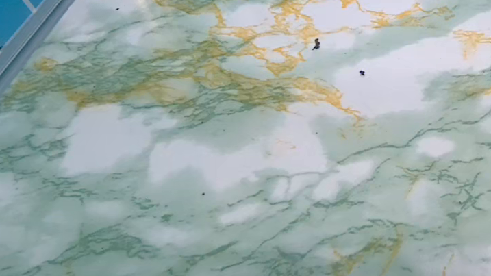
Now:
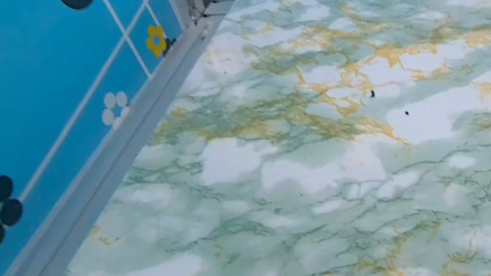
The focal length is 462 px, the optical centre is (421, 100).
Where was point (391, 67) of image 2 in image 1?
[344, 7]
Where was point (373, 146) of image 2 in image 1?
[312, 120]
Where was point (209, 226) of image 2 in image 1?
[63, 242]
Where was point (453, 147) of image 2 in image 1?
[424, 124]
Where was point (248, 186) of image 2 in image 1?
[129, 179]
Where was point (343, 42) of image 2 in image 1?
out of view
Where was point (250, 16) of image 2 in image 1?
out of view
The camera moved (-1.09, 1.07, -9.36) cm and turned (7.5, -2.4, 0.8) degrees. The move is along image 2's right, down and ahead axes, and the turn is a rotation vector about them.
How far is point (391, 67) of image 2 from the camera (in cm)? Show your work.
Match in image 1: (344, 7)
Lens distortion: small, but non-square pixels can throw off triangulation
Depth by eye ≈ 39.3 cm
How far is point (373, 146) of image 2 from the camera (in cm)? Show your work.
Match in image 1: (312, 120)
Lens distortion: small
With the camera's turn undone = (312, 120) rotated by (-7.5, 2.4, -0.8) degrees = (332, 182)
Parallax in x = 332 - 373 = -41 px
Pixels from centre = 332 - 421 = -89 px
Depth = (focal length × move right - pixels from centre × move ahead) / parallax = (462 × (-1.09) - (-89) × (-9.36)) / (-41) = (-503.58 - 833.04) / (-41) = -1336.62 / (-41) = 32.6 cm
